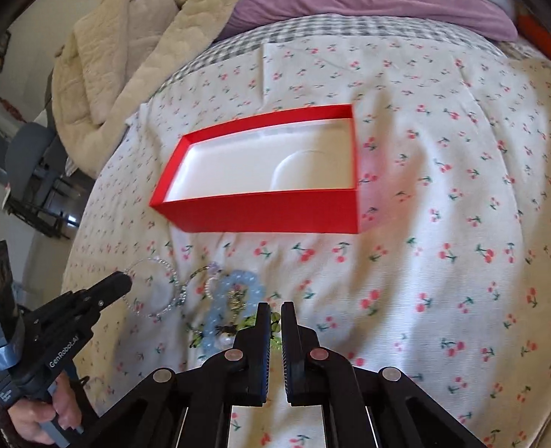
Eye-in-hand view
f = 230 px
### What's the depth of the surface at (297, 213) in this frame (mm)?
In this image, the depth of the surface at (297, 213) is roughly 164 mm.

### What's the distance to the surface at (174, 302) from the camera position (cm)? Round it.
The surface at (174, 302) sits 20 cm from the camera.

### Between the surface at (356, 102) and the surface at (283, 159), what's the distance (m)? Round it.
The surface at (283, 159) lies at a distance from the surface at (356, 102) of about 0.13 m.

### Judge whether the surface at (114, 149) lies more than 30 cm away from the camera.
Yes

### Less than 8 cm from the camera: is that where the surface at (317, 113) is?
No

